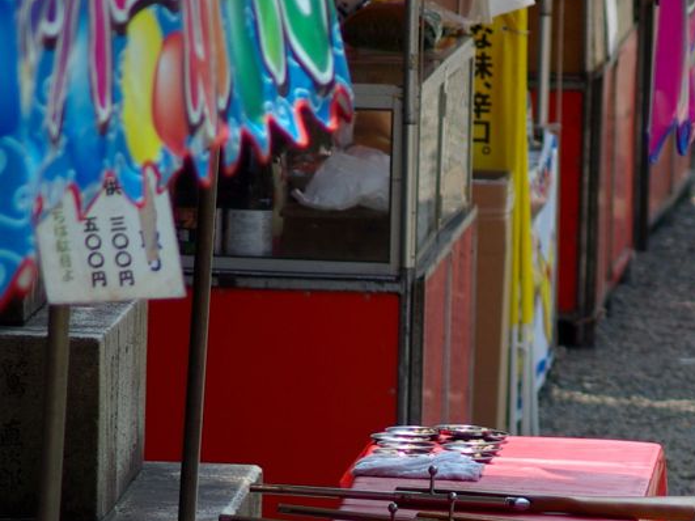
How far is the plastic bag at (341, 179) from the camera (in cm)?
1237.5
